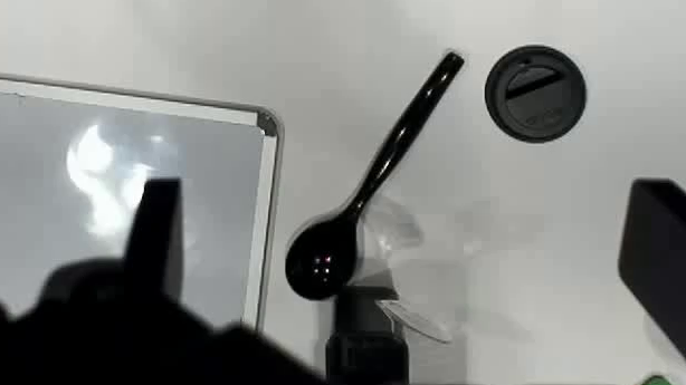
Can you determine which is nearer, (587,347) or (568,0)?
(568,0)

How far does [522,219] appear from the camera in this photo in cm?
72.5

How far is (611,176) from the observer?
71.4 cm

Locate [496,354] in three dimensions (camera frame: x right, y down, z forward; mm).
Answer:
(131, 140, 751)

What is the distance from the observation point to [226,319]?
2.467 feet

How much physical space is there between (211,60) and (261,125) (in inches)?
2.82

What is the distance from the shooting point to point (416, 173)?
28.30 inches

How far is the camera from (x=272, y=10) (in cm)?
68.9

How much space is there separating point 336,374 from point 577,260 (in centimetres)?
22.5

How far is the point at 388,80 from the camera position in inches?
27.59

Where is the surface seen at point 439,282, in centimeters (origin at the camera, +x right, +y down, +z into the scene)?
(8.2, 7.8, 74.0)

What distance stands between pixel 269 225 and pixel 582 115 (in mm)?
280

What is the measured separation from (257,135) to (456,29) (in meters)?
0.191

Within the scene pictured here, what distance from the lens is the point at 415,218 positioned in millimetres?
727

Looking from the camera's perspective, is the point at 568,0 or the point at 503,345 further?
the point at 503,345

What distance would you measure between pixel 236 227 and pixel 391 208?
138 mm

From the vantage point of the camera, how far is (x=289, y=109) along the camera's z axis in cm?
70.8

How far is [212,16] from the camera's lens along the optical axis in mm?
691

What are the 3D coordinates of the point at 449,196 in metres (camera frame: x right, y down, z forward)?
(0.090, 0.003, 0.722)

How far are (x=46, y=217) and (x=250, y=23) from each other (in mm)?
261
